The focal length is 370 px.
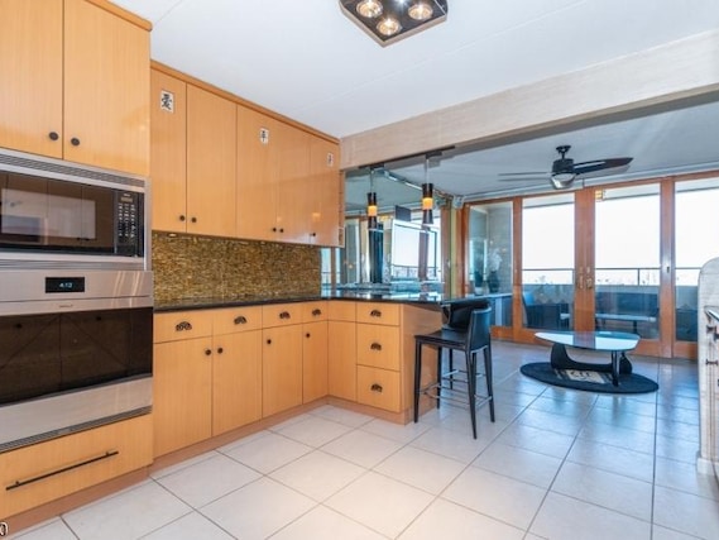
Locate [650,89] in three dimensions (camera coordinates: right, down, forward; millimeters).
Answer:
(1761, -1099, 2348)

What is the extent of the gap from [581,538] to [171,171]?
2916 mm

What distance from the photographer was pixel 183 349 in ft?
7.15

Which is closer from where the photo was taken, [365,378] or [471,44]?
[471,44]

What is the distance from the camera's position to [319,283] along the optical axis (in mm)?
3945

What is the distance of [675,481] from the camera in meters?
2.10

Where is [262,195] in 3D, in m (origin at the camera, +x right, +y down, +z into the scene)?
(-0.79, -0.60, 2.98)

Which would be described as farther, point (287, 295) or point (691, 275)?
point (691, 275)

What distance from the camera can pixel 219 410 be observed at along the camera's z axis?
2.36m

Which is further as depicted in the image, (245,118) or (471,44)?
(245,118)

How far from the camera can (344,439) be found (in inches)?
101

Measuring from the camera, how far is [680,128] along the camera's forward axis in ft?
12.0

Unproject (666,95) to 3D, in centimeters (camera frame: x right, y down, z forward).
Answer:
(183, -104, 232)

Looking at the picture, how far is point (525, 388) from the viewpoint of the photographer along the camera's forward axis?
12.3 ft

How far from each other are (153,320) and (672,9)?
3.18 meters

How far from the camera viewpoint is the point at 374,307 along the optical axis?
9.66 ft

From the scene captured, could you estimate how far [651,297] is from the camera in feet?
17.2

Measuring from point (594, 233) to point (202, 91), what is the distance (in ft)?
17.7

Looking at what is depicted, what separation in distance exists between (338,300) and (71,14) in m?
2.37

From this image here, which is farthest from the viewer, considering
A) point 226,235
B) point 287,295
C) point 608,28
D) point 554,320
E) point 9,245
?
point 554,320

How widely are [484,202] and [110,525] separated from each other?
6.24m

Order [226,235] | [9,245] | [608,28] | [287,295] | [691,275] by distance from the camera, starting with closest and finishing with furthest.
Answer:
[9,245] → [608,28] → [226,235] → [287,295] → [691,275]

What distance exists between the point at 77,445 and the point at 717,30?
157 inches
